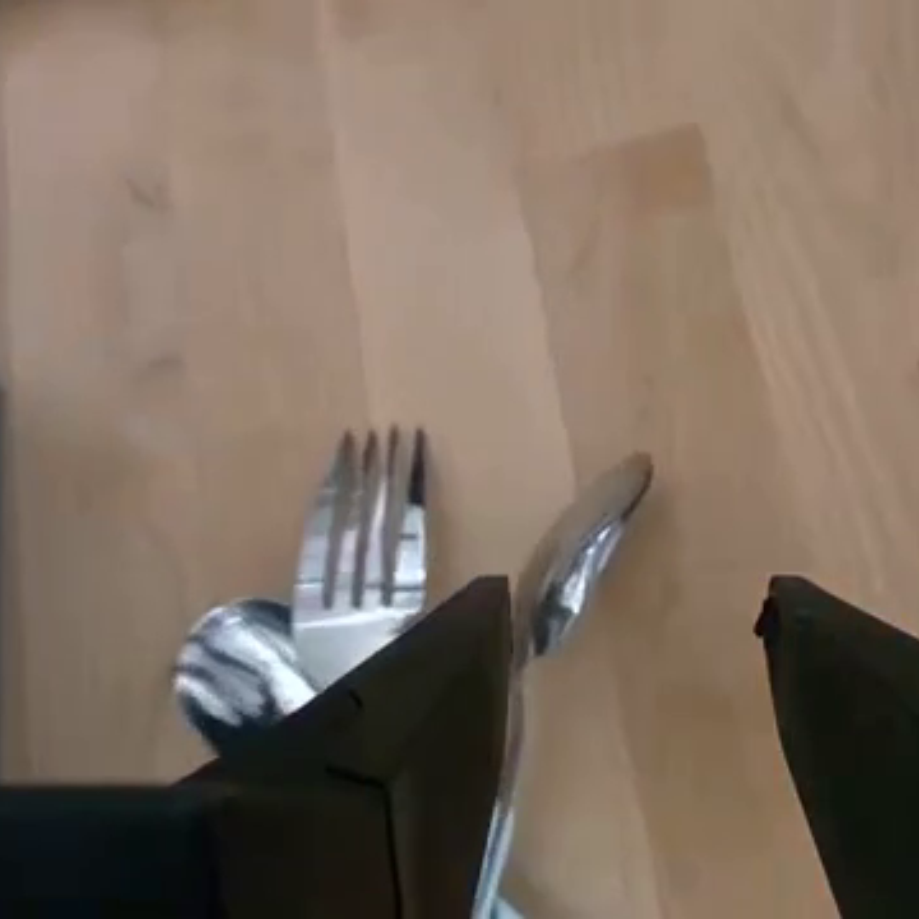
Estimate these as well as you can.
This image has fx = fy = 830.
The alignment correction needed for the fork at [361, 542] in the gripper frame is 6.1cm left and 2.8cm down.
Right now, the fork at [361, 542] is 10.6cm from the gripper tips.
